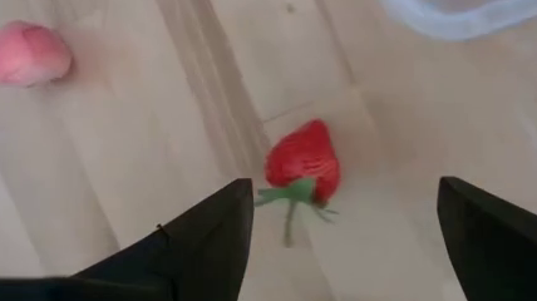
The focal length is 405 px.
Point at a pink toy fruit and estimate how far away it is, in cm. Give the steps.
Pixel: (28, 55)
Opposite edges: (30, 23), (30, 86)
Span in pixels = 86 - 23 = 63 px
Actual span ≈ 2.8 cm
Distance = focal length × actual span / span in pixels = 405 × 2.8 / 63 = 18.0 cm
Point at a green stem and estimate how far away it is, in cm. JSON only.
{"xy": [301, 191], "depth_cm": 15.6}
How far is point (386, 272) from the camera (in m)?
0.185
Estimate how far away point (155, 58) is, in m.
0.189
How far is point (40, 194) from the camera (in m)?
0.205
